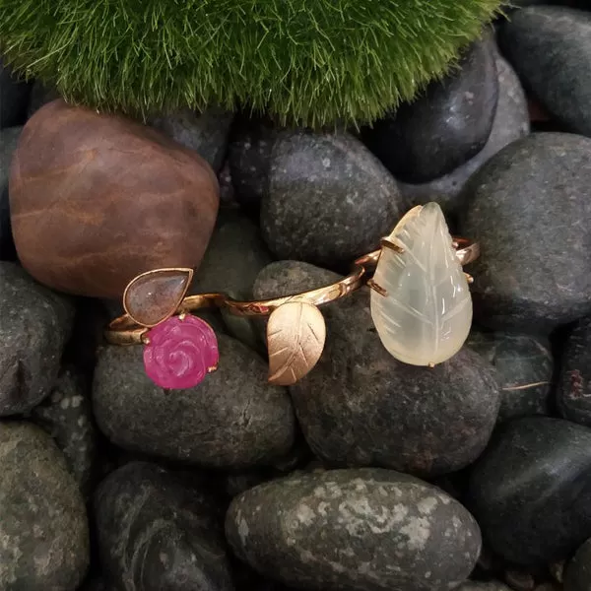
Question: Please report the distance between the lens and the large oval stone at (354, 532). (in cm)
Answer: 16 cm.

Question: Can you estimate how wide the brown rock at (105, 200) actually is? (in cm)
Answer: 3 cm.

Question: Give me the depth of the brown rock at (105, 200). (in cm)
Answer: 17 cm.

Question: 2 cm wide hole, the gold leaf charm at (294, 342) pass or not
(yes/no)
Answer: Yes.

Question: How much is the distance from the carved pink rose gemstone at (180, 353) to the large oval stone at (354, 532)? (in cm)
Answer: 4 cm.

